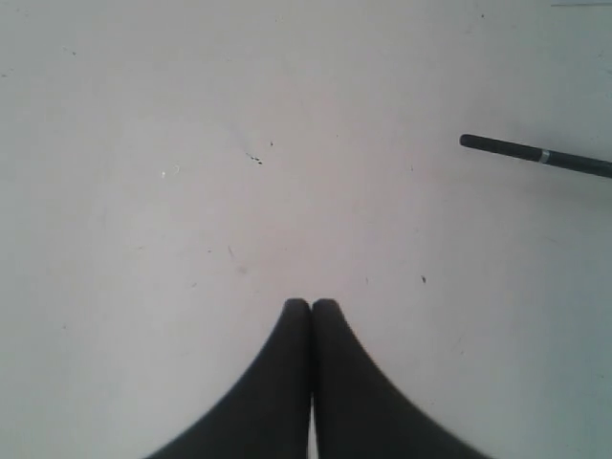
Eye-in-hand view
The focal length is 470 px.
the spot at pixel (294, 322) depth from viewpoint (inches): 3.8
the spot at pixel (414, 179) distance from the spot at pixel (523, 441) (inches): 7.9
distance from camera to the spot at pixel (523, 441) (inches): 13.3
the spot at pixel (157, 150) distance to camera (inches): 13.2
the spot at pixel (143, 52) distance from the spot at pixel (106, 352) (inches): 8.4
